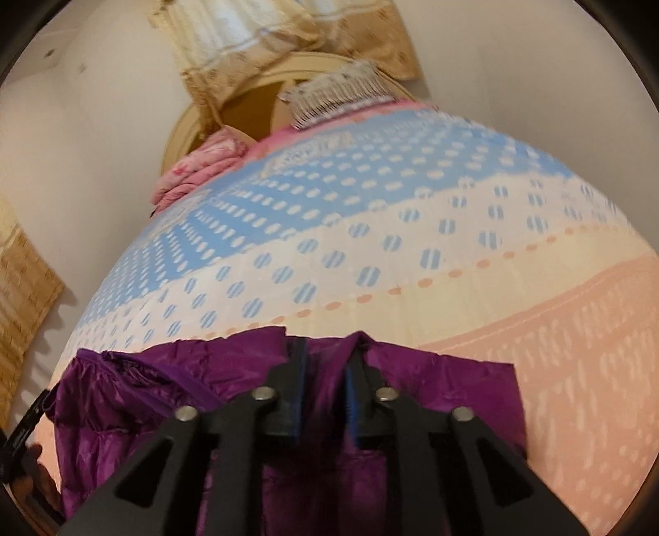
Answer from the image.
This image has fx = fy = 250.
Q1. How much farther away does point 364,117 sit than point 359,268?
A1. 58.8 cm

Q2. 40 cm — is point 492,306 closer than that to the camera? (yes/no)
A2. yes

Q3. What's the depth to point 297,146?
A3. 84.3 cm

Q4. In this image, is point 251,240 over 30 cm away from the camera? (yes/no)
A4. yes

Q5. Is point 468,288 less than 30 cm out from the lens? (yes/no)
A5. yes

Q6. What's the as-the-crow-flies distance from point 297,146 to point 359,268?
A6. 75.3 cm

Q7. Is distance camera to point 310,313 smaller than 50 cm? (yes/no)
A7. yes

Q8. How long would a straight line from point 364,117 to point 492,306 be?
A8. 98.1 cm

